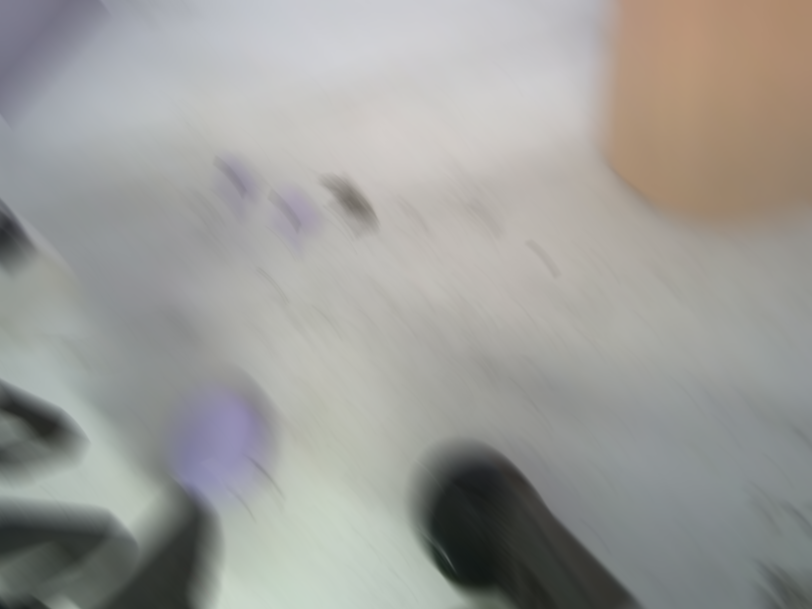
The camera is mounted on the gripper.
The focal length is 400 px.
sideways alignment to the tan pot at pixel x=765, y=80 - right: 133mm
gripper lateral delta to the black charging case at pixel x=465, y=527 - right: 47mm
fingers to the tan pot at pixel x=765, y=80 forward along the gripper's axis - 76mm
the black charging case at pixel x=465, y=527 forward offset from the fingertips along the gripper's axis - 37mm
